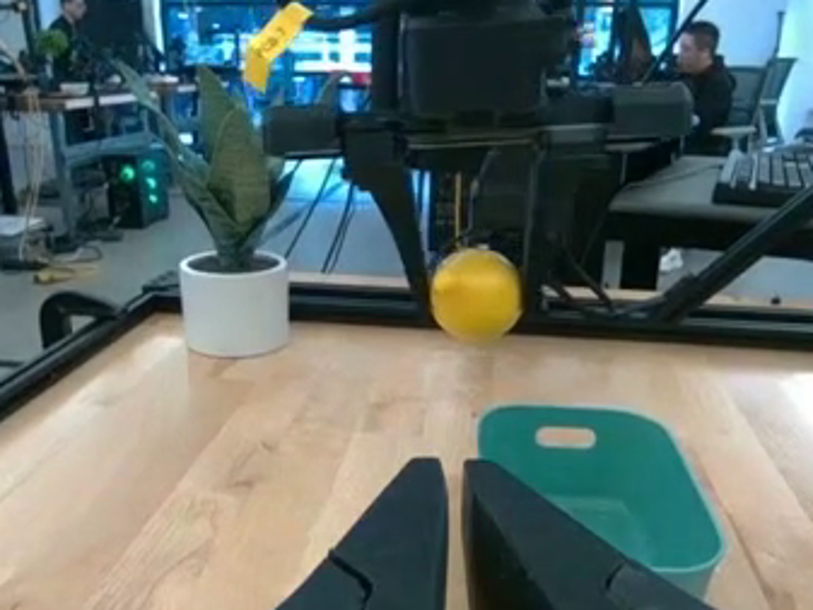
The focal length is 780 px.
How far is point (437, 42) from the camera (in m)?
0.279
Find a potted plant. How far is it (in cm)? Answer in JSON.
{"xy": [232, 179], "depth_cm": 63.5}
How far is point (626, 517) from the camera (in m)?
0.438
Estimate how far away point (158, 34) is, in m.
4.289
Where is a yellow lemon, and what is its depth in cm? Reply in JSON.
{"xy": [474, 288], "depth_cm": 34.6}
